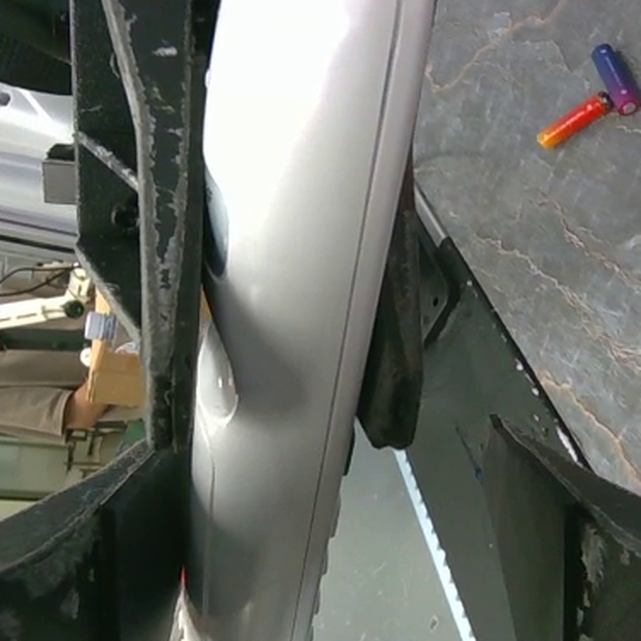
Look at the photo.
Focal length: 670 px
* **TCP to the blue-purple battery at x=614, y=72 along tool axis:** 218 millimeters
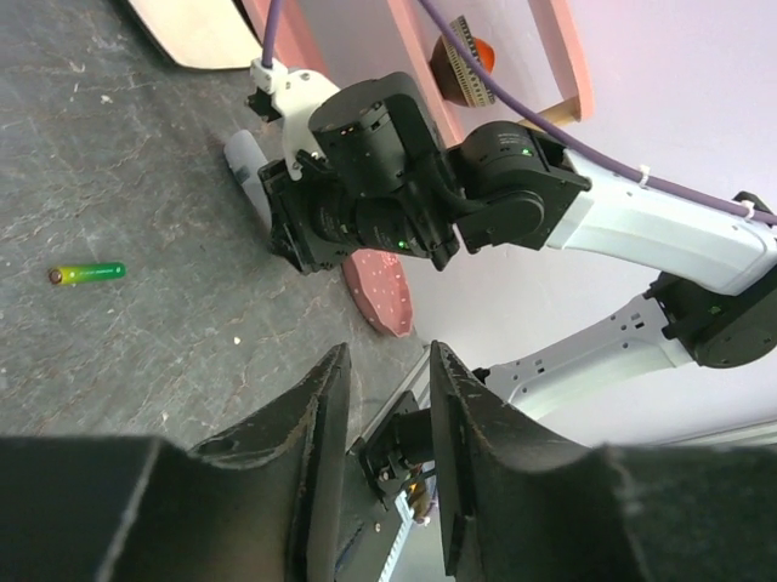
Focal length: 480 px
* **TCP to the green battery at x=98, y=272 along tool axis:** 109 millimeters
